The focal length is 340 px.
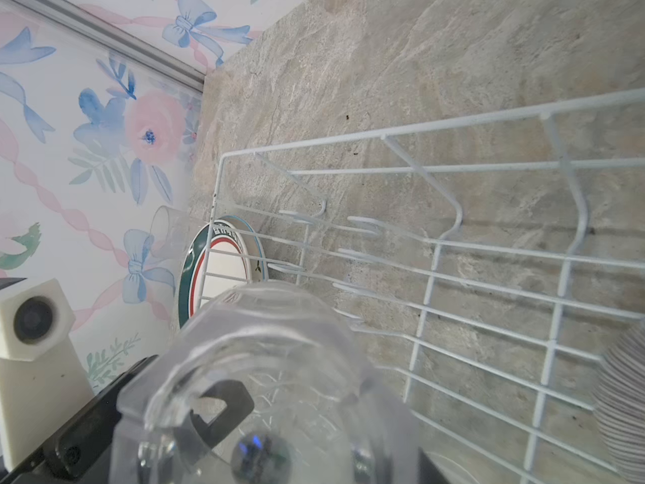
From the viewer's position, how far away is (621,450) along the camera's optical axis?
0.595 ft

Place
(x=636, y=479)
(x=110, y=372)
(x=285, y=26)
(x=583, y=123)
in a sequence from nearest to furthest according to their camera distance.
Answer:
(x=636, y=479) → (x=583, y=123) → (x=285, y=26) → (x=110, y=372)

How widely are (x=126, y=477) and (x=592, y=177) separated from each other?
29.6cm

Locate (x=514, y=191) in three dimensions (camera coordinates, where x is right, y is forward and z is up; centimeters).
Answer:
(13.6, 28.2, 3.4)

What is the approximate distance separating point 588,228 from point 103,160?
68.8cm

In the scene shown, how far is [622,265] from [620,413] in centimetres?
9.1

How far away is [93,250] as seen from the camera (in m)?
0.573

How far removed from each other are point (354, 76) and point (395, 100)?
73mm

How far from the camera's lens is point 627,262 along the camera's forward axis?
0.226 meters

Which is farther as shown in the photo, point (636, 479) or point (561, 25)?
point (561, 25)

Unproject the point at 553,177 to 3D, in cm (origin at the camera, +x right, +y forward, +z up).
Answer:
(15.3, 26.8, 4.0)

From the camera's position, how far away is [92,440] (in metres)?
0.152

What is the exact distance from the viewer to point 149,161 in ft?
2.144

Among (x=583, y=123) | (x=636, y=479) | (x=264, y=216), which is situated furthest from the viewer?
(x=264, y=216)

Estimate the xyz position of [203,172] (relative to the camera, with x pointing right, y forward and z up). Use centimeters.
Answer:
(-23.8, 63.9, 12.8)

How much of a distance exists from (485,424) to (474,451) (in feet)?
0.069

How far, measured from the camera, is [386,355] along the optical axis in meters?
0.326

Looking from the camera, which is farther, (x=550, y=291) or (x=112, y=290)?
(x=112, y=290)

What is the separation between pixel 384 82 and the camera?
0.378m

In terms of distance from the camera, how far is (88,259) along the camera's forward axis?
1.854ft

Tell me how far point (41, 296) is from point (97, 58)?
624 millimetres

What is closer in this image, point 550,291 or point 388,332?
point 550,291

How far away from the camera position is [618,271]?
240 millimetres
